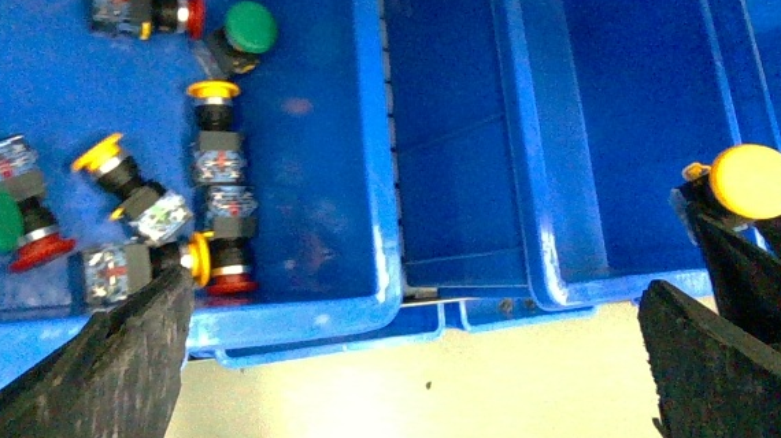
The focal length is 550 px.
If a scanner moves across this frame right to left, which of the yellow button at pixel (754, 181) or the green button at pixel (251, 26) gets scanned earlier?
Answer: The yellow button.
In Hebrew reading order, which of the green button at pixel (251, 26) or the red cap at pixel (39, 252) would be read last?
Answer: The red cap.
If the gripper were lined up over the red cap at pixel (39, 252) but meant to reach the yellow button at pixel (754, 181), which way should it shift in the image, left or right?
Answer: Right.
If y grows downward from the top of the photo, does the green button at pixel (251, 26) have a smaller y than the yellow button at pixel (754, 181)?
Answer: Yes.
